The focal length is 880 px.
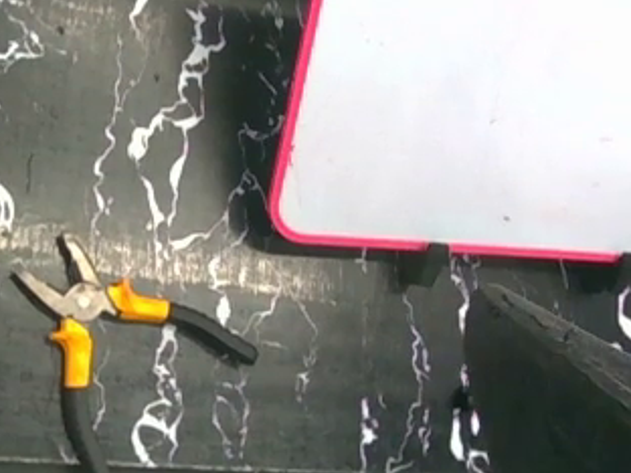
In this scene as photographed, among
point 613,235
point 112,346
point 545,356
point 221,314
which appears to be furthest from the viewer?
point 613,235

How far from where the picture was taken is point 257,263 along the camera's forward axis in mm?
533

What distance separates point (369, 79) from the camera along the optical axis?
49.6 cm

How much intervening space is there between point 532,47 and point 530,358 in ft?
1.43

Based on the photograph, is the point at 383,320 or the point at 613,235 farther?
the point at 613,235

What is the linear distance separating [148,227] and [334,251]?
0.12 metres

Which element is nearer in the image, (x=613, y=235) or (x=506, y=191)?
(x=506, y=191)

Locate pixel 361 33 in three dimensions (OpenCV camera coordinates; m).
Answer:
(0.024, -0.112, 0.483)

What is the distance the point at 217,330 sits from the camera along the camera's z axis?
1.640 ft

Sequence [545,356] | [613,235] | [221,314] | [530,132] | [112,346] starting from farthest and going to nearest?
1. [613,235]
2. [530,132]
3. [221,314]
4. [112,346]
5. [545,356]

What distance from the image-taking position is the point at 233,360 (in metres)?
0.52

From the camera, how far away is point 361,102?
500mm

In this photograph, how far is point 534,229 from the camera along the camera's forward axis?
1.915ft

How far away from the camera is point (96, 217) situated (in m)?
0.49

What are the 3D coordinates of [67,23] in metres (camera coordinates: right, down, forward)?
(-0.149, -0.128, 0.506)

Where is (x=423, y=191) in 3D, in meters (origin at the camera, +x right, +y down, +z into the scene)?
(0.064, -0.028, 0.540)

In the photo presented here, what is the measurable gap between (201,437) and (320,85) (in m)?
0.21

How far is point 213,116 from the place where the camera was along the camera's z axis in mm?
537

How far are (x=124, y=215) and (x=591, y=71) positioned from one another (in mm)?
296

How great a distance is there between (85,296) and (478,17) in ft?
0.89

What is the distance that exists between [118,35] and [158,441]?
24.1cm

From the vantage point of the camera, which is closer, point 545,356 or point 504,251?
point 545,356

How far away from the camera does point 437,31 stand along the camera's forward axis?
0.50 metres
